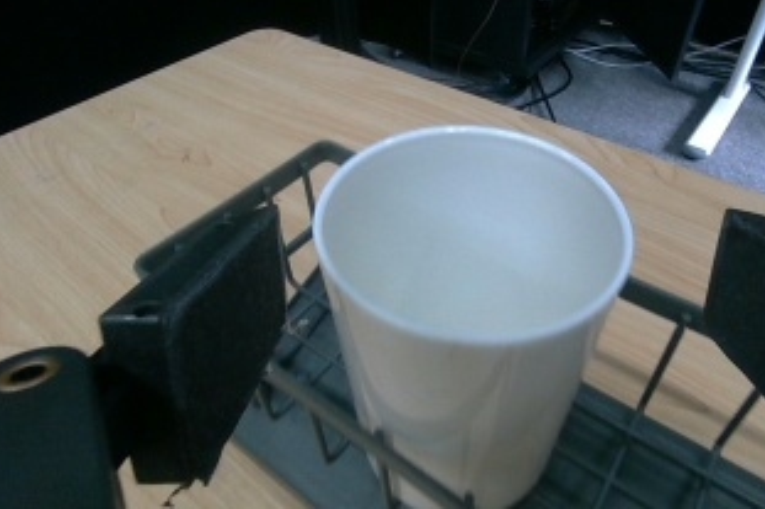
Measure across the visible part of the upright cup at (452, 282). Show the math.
Actual size ≈ 8.7 cm
Edge pixels: (388, 438), (516, 132)
Apparent size = √((516 - 388)² + (438 - 132)²) = 332 px
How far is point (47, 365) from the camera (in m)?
0.06
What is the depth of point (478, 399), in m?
0.11
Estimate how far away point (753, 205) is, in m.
0.36
